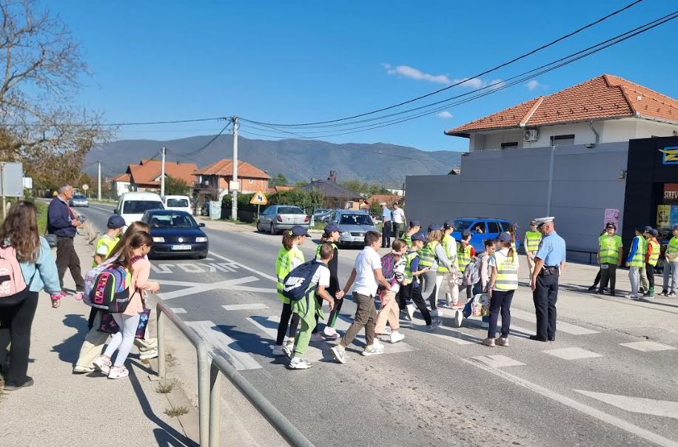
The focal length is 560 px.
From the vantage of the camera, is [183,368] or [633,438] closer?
[633,438]

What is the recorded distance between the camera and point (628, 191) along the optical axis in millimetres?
20000

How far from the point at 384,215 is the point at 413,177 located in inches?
340

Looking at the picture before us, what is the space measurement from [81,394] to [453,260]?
6.86 m

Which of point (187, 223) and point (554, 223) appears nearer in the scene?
point (187, 223)

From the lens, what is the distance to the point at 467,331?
28.2ft

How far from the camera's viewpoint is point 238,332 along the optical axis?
315 inches

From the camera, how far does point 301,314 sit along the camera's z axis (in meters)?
6.17

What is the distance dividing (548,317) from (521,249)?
52.8 feet

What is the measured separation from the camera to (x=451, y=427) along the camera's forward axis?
15.8 feet

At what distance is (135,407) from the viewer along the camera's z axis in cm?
480

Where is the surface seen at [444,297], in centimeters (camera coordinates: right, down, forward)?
(219, 155, 1166)

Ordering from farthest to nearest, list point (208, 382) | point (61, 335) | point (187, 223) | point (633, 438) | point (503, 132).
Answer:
point (503, 132), point (187, 223), point (61, 335), point (633, 438), point (208, 382)

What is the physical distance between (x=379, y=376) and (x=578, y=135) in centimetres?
2184

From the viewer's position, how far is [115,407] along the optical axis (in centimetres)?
477

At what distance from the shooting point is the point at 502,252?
7.70 meters

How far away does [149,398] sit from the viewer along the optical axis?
5035 millimetres

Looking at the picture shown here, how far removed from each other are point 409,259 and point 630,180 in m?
14.7

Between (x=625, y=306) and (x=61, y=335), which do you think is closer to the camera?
(x=61, y=335)

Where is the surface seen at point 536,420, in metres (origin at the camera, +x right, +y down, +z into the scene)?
(1.77, 1.76, 5.01)

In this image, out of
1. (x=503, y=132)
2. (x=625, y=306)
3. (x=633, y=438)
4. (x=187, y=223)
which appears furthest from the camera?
(x=503, y=132)

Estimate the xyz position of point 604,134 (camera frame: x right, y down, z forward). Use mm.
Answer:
(11245, -3780, 23750)

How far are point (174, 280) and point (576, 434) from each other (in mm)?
9709
